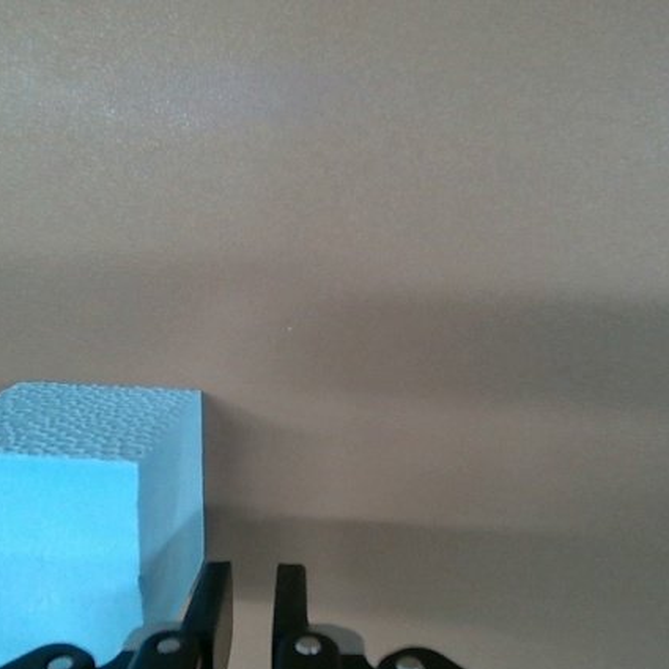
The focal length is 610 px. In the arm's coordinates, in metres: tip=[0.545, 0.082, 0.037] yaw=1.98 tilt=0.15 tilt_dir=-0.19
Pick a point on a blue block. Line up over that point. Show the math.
Blue block: at (43, 521)
Spot straight below the gripper: (272, 534)
Offset right in the picture ≈ -0.047 m
Offset up in the picture ≈ 0.032 m
Picture right, in the arm's axes = (cos(yaw), sin(yaw)) = (cos(1.98), sin(1.98)) = (-0.398, 0.917)
Picture up, in the arm's axes = (-sin(yaw), cos(yaw)) = (-0.917, -0.398)
Move = offset right × picture right + offset up × picture up = -0.047 × (-0.398, 0.917) + 0.032 × (-0.917, -0.398) = (-0.011, -0.056) m
New position = tip + move = (0.545, 0.082) + (-0.011, -0.056) = (0.534, 0.026) m
Length of the move = √((-0.011)² + (-0.056)²) = 0.057 m
Lined up before moving (within 0.02 m)? 0.057 ≥ 0.02, so no
